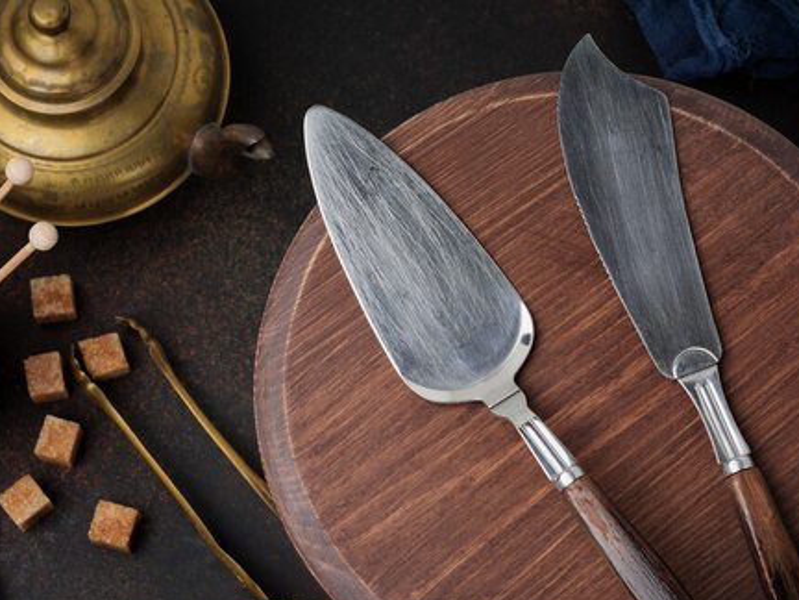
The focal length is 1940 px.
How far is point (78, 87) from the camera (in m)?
0.822
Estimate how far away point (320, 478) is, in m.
0.729
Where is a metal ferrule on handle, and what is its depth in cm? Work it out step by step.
Location: (716, 415)
Opposite edges: (687, 352), (740, 469)
Size in pixels = √((740 - 687)² + (469 - 352)²) = 128 px
Real size ≈ 4.7 cm
Depth = focal length · real size / size in pixels = 1940 · 4.7 / 128 = 71.2 cm
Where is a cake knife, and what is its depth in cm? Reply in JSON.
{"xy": [679, 319], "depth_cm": 72.4}
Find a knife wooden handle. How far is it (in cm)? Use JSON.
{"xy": [792, 597], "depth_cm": 69.3}
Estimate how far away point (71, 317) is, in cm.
88.4
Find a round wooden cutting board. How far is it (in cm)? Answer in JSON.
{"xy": [600, 391], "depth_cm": 72.9}
